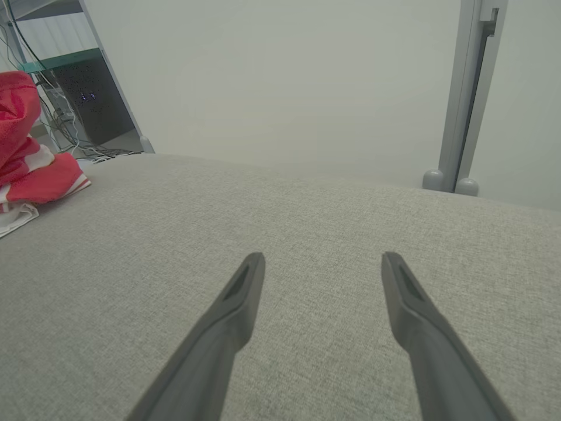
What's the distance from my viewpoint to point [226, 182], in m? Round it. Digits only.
0.37
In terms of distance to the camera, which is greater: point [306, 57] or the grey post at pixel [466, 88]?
point [306, 57]
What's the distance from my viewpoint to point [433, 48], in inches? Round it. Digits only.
18
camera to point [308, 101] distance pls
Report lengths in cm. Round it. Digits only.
65
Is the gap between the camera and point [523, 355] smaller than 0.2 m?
Yes
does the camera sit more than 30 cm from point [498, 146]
Yes
